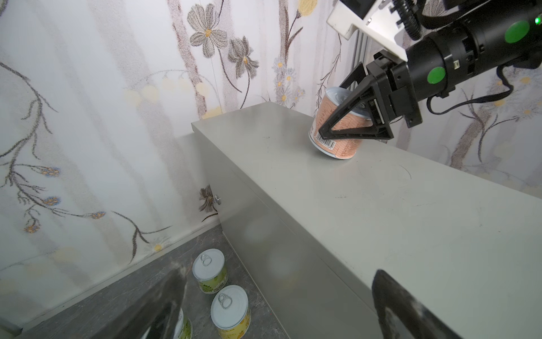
How much distance lies between the floor cans at (230, 308) and the orange can at (349, 147), point to point?
Answer: approximately 14.7 in
What distance separates the orange can at (349, 147) from the camera?
Answer: approximately 9.9 in
At what distance from the camera does the floor cans at (230, 308) appear?
Answer: approximately 15.1 in
Who's closer to the camera, the surface at (55, 237) or the surface at (351, 268)?
Answer: the surface at (351, 268)
what is distance of the surface at (213, 225) to the camera
Answer: approximately 25.0 in
Okay, the surface at (387, 245) versus the surface at (360, 23): which one's closer to the camera?
Answer: the surface at (387, 245)
